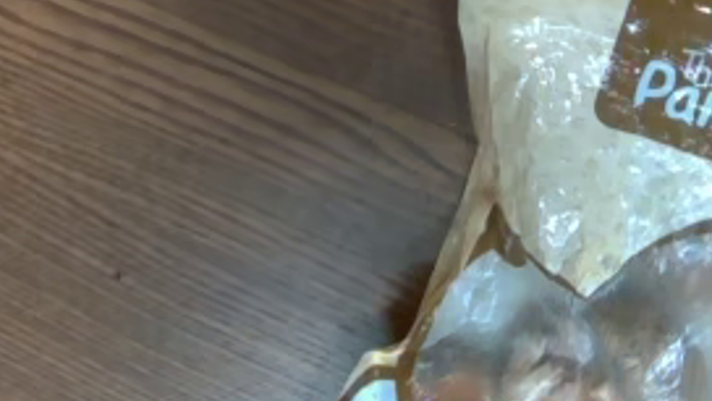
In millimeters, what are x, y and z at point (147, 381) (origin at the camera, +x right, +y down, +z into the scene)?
(-76, 66, 323)

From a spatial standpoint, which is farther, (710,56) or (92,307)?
(92,307)

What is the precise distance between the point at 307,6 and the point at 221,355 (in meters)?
0.129

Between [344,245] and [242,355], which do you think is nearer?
[344,245]

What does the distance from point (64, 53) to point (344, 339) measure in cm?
13.8

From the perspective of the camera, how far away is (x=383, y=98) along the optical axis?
27.1cm

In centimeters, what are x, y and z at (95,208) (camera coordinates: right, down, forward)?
(-9.3, 0.2, 30.6)

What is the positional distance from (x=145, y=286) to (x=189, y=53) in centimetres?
8.7

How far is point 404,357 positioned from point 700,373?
87mm

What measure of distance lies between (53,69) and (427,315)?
0.153 meters

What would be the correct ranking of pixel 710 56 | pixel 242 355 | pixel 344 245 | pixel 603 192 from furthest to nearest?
pixel 242 355
pixel 344 245
pixel 603 192
pixel 710 56

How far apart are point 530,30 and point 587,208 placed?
0.170 feet

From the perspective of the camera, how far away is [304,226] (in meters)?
0.290

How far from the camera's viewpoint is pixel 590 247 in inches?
9.32

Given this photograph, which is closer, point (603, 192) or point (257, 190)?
point (603, 192)

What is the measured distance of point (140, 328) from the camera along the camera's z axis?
317 millimetres

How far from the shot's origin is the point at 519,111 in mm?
229

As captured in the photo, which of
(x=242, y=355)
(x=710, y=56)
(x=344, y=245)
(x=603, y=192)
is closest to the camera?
(x=710, y=56)

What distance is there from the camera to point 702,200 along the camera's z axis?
22.4cm

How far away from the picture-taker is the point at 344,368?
0.303 meters

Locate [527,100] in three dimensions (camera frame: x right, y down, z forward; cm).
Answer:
(4.6, -2.7, 22.7)

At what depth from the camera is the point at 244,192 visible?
0.292m

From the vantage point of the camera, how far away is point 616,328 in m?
0.237
